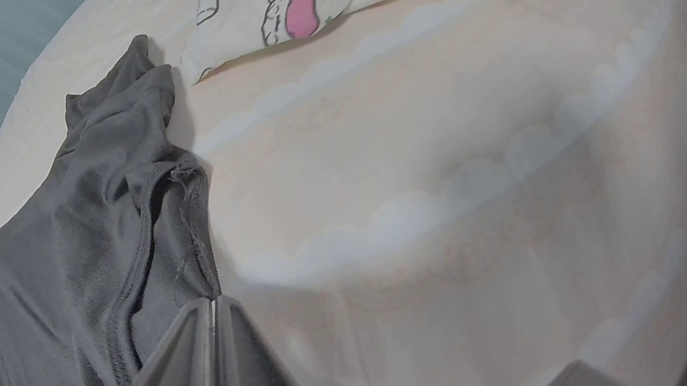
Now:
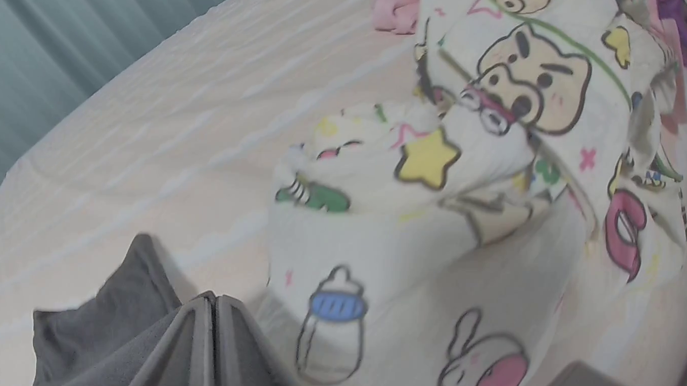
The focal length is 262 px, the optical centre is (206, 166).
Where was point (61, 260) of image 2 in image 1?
[81, 89]
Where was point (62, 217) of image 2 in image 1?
[79, 69]
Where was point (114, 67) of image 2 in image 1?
out of view
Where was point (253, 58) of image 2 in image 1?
out of view
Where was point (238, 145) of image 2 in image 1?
out of view
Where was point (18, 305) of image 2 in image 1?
[50, 134]
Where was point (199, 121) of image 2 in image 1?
out of view
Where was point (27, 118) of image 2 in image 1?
[32, 30]
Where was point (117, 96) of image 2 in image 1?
out of view
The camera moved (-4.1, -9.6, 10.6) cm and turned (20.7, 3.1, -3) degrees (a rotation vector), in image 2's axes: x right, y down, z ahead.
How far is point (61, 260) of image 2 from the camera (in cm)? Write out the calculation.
Same point in image 1: (81, 89)
Lens distortion: too large to triangulate
Depth by eye ≈ 25.5 cm
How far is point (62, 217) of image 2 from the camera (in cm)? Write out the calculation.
Same point in image 1: (79, 69)
Lens distortion: too large to triangulate
Depth by eye ≈ 32.8 cm
